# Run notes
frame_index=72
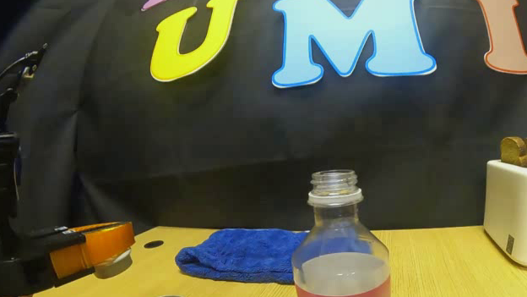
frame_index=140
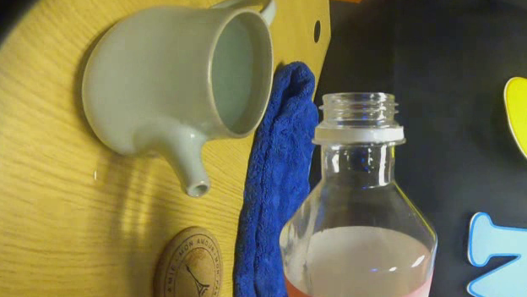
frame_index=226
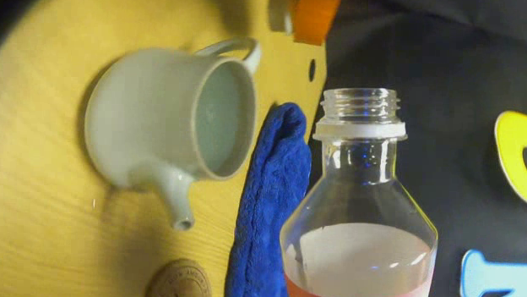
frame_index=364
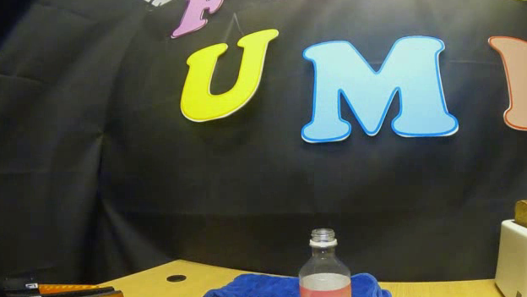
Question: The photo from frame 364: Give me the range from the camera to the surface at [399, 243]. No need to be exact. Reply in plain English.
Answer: It's 20 inches away.

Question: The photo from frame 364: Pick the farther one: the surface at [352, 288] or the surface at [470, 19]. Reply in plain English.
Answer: The surface at [470, 19] is the more distant one.

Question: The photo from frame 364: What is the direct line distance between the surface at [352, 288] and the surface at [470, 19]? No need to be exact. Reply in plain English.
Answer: Looks like 32 inches.

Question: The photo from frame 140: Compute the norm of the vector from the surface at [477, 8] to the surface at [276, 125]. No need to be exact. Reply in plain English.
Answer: approx 35 inches

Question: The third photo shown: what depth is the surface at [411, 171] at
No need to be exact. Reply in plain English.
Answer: The surface at [411, 171] sits about 20 inches away.

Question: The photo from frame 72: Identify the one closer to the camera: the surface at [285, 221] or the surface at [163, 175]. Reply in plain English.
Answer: The surface at [285, 221] is nearer the lens.

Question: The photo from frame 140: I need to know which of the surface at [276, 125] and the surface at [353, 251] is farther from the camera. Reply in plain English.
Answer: The surface at [276, 125] is farther.

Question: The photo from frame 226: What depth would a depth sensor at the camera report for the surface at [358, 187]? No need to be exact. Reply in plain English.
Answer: About 3 inches.

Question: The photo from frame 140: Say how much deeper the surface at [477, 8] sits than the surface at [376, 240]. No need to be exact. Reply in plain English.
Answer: It's 21 inches farther away.

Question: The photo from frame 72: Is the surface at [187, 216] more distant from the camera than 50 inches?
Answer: No

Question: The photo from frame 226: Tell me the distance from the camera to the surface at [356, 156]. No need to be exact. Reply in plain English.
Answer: Roughly 3 inches.

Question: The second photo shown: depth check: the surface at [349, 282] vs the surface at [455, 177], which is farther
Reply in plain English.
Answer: Probably the surface at [455, 177].

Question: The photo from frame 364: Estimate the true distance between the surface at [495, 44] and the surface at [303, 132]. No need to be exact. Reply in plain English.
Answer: Roughly 23 inches.

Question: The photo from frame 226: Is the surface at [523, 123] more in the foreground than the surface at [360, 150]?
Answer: No

